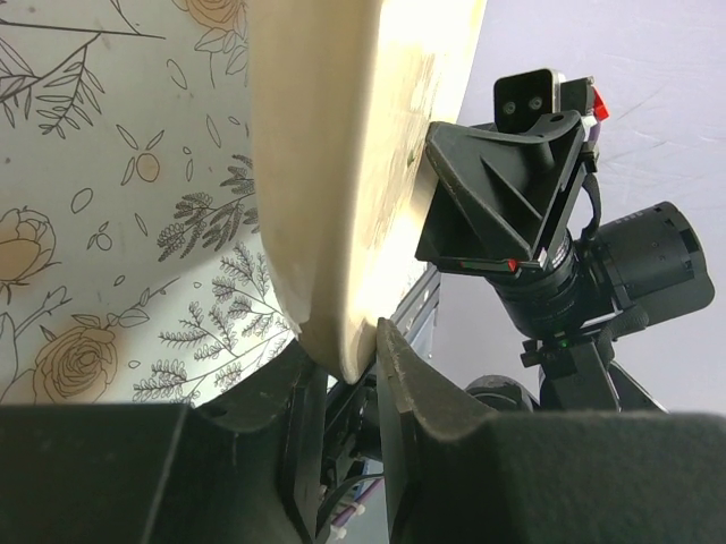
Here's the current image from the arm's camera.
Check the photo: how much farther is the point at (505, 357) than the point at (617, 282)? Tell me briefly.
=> Looks like 34 cm.
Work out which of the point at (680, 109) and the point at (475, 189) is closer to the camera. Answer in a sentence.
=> The point at (475, 189) is closer.
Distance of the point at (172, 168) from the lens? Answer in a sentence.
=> The point at (172, 168) sits about 15 cm away.
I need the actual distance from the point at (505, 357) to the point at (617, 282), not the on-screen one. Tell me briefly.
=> ~36 cm
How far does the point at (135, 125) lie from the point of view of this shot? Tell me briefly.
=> 14 cm, roughly.
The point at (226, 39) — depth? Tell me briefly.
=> Around 17 cm.
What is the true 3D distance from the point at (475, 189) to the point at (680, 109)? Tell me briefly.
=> Somewhere around 39 cm.
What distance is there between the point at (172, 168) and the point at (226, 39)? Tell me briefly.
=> Around 6 cm, point to point.
